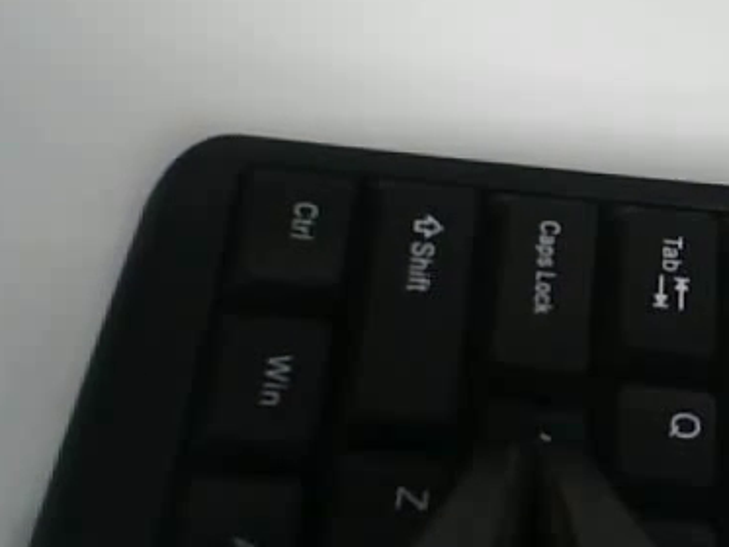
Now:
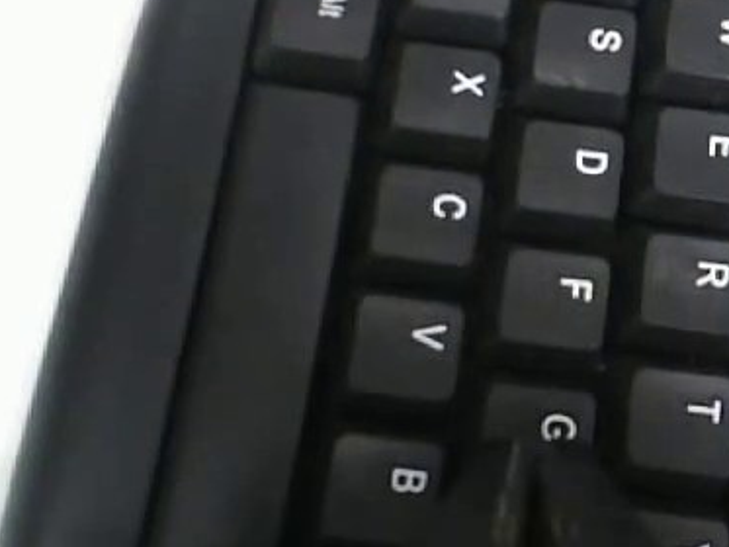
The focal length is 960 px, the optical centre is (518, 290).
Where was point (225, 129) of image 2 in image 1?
out of view
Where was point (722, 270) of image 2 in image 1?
out of view
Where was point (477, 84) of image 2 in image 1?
out of view
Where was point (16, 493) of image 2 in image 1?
out of view
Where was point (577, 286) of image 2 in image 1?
out of view
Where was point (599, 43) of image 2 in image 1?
out of view
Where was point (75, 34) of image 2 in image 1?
out of view
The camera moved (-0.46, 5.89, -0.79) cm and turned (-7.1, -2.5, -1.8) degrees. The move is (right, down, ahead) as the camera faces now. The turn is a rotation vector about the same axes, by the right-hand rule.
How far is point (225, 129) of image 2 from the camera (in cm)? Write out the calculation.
Match in image 1: out of view, so can't triangulate
Depth by eye ≈ 13.7 cm
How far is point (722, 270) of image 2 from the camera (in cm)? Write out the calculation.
Match in image 1: out of view, so can't triangulate
Depth by eye ≈ 13.2 cm
